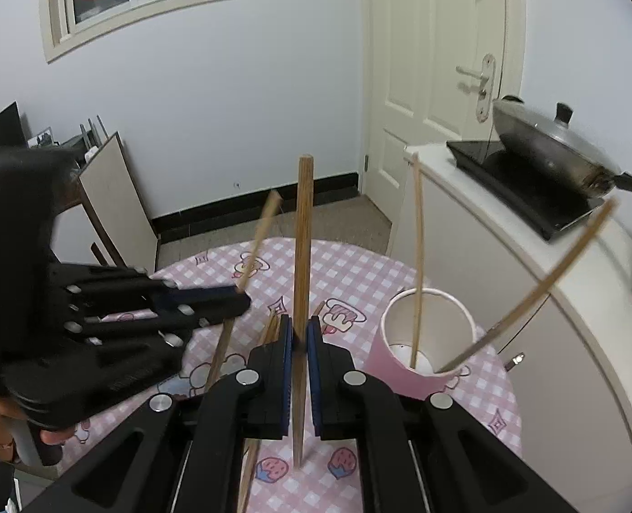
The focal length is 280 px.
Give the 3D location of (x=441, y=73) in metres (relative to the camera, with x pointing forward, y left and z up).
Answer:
(0.856, -0.510, 0.719)

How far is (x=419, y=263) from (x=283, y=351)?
0.159 m

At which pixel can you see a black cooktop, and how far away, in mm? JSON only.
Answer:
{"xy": [524, 186], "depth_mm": 372}

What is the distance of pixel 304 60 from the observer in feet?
4.014

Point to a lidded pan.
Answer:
(548, 149)

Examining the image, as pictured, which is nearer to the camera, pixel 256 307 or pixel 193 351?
pixel 193 351

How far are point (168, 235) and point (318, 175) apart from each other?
102.5cm

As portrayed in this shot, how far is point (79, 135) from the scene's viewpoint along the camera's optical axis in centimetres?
94.3

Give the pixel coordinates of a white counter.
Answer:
[586,282]

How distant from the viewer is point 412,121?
1.150 meters

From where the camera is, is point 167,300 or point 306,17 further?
point 306,17

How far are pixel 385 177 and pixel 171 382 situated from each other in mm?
1505

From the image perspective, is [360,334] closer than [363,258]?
Yes

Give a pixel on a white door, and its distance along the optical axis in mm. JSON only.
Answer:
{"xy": [434, 72], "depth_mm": 882}

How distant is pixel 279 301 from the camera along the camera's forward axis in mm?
350

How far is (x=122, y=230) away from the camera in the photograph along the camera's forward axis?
1031mm

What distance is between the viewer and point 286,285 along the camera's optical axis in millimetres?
370

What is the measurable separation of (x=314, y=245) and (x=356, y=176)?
1.514 metres

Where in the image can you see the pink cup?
(415, 366)

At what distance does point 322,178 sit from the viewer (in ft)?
5.802

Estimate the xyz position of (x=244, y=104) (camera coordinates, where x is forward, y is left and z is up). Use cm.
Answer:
(128.9, 36.7, 80.6)

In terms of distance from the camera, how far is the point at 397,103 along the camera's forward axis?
1.202 meters

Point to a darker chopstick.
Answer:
(302, 239)
